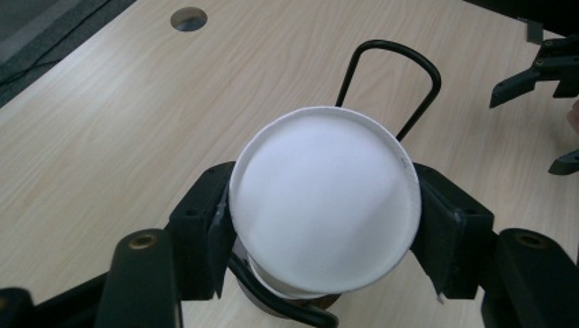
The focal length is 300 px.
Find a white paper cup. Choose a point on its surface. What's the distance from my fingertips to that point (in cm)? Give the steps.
Where the fingertips would meet: at (315, 183), depth ≈ 11.4 cm
White paper cup: at (324, 189), depth ≈ 8.3 cm
Ahead = object depth − fingertip depth = 8.3 − 11.4 = -3.1 cm
Right of the fingertips ≈ 0.0 cm
Down from the fingertips ≈ -0.1 cm
Distance = √(ahead² + right² + down²) = √((-3.1)² + 0.0² + (-0.1)²) = 3.1 cm
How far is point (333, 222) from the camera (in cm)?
8.0
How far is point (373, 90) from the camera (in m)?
0.36
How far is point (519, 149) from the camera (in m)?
0.33
